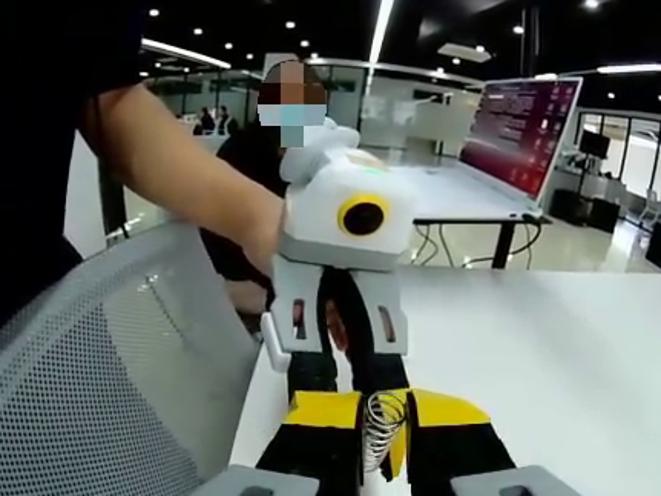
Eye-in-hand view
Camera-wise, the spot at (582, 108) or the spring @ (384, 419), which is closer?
The spring @ (384, 419).
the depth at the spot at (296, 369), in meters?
0.155 meters.
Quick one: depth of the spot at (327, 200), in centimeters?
16.9 centimeters.
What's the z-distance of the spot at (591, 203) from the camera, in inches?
148.2 inches.
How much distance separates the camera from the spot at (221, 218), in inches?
10.3 inches.
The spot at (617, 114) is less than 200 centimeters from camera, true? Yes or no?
No.
